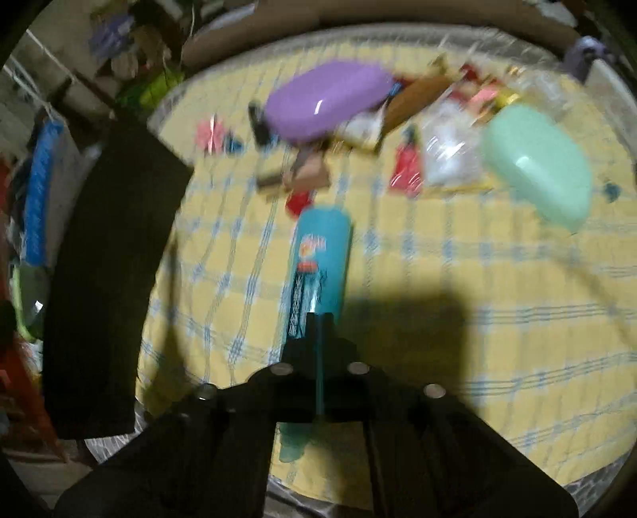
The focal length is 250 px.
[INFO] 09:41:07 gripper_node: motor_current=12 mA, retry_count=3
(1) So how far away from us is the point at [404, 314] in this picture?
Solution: 145 millimeters
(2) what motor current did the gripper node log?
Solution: It logged a motor current of 12 mA.
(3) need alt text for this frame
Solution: A black gripper reaches over a round table with a yellow and blue plaid cloth, toward a teal tube with assorted small items behind it.
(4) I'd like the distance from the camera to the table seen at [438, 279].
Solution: 146 millimeters
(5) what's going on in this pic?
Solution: A dark two-fingered gripper is positioned at a teal tube on a yellow checked tablecloth, with a purple oval item, a mint green oval item and other clutter at the far side.
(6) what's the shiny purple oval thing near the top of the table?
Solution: Looks like a plastic case or lid
